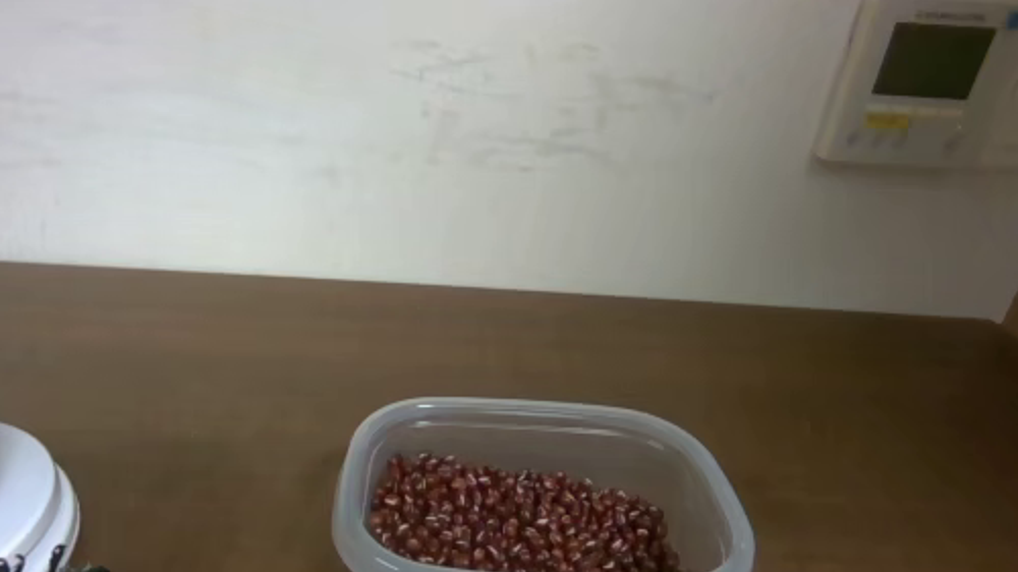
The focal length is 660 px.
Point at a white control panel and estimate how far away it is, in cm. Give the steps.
Position in the image: (941, 80)
Edge pixels: (838, 76), (1011, 89)
Span in the image = √((1011 - 838)² + (89 - 76)²) = 173 px
Physical span ≈ 14.7 cm
Depth = focal length × physical span / span in the image = 660 × 14.7 / 173 = 56.1 cm
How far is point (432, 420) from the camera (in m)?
0.32
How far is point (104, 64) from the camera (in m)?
0.53
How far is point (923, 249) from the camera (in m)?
0.62
